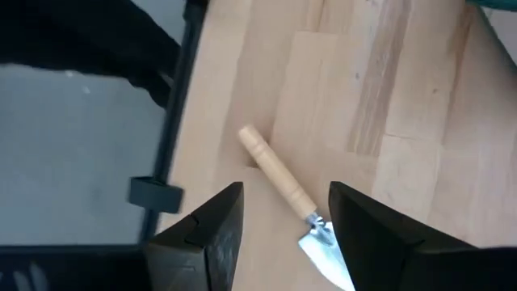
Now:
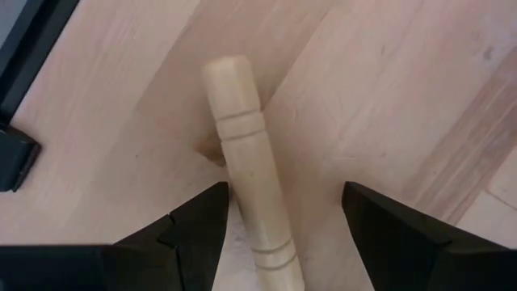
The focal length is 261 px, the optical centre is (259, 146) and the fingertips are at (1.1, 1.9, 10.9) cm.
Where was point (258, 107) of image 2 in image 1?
[263, 141]
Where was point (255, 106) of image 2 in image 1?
[261, 141]
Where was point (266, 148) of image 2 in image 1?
[273, 154]
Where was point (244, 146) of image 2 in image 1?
[263, 158]
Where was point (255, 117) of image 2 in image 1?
[262, 145]
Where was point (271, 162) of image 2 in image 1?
[278, 161]
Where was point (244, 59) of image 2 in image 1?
[250, 125]
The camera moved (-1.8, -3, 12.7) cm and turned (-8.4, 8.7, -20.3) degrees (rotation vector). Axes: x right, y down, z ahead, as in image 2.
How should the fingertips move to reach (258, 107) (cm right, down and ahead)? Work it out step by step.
Same point in image 1: (263, 141)
Lens distortion: small, but the point shifts too little to triangulate reliably
Depth ≈ 10.1 cm
Right of the camera = (x - centre x) · depth / focal length = (258 - 259) · 10.1 / 261 = 0.0 cm
Down from the camera = (y - centre y) · depth / focal length = (107 - 146) · 10.1 / 261 = -1.5 cm
From the fingertips = (right, down, depth) - fingertips = (0.0, -1.5, 10.1) - (1.1, 1.9, 10.9) = (-1.1, -3.4, -0.8) cm
Would the fingertips close on that exact spot? no
